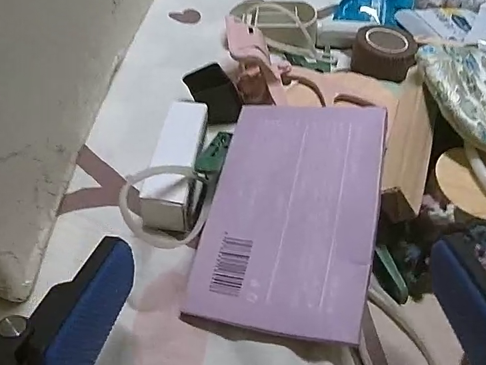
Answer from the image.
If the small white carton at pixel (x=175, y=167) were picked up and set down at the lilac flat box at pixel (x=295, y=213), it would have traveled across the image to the right.
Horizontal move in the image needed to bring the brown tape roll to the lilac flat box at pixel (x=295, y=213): left.
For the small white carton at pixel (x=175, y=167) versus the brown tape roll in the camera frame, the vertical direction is down.
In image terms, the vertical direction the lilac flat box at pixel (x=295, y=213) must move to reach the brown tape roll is up.
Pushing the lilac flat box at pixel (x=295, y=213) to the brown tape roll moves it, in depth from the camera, farther
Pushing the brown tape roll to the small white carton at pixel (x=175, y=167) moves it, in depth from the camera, closer
